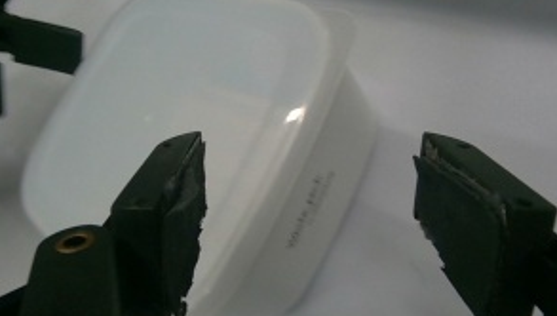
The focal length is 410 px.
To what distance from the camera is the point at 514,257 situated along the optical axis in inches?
2.75

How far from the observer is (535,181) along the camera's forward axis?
0.141 metres

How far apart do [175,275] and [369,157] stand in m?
0.112

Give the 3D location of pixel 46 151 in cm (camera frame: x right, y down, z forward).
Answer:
(-9.8, -0.3, 17.4)

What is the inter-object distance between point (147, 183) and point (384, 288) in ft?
0.351

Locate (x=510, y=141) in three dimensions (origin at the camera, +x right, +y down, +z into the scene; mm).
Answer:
(84, -6, 149)

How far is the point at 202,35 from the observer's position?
149 millimetres

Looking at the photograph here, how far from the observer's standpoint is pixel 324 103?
117mm

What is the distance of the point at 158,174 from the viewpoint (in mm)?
80

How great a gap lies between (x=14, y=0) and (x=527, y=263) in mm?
499

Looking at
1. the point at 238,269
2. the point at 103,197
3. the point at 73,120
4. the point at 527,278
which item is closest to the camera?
the point at 527,278

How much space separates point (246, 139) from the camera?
12.2cm

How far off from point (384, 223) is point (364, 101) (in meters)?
0.052

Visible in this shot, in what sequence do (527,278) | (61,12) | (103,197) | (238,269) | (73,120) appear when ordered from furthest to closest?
(61,12)
(73,120)
(103,197)
(238,269)
(527,278)

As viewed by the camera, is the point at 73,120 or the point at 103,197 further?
the point at 73,120

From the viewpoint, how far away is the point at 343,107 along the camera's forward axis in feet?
0.557

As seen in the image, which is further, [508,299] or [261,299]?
[261,299]

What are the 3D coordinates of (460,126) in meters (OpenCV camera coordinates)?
(0.070, -0.012, 0.159)

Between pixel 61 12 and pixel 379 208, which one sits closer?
pixel 379 208

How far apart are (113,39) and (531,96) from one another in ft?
0.560

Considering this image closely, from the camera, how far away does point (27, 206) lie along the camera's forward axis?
0.546 feet

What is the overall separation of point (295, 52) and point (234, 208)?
0.050m

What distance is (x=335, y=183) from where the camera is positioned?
0.168 meters
